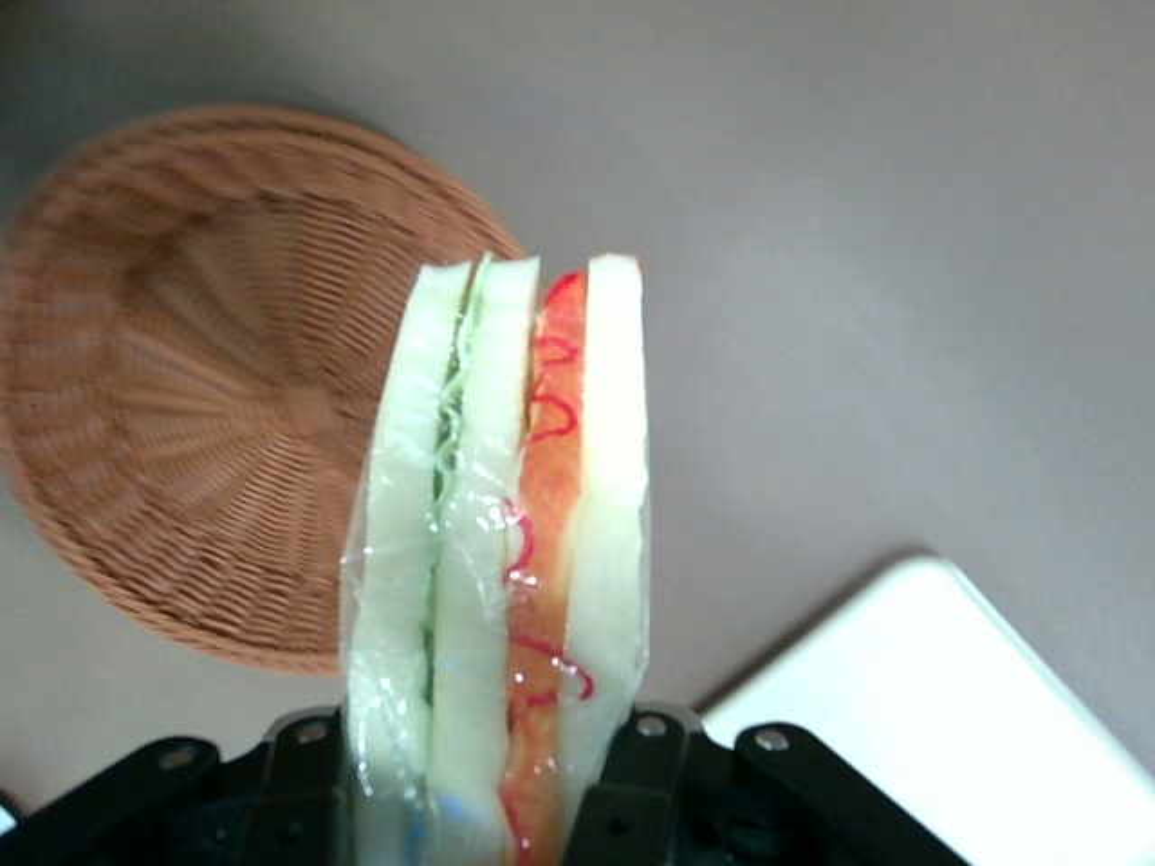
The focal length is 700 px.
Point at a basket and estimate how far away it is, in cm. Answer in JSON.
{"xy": [210, 271], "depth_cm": 36.0}
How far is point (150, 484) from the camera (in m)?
0.396
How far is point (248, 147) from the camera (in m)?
0.309
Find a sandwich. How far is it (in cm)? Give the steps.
Position in the image: (495, 623)
Edge pixels: (345, 560), (646, 560)
Size in the image = 646 - 345 = 301 px
Physical size: about 4.7 cm
Distance = focal length * physical size / size in the image = 700 * 4.7 / 301 = 10.9 cm
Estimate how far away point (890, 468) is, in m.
0.422
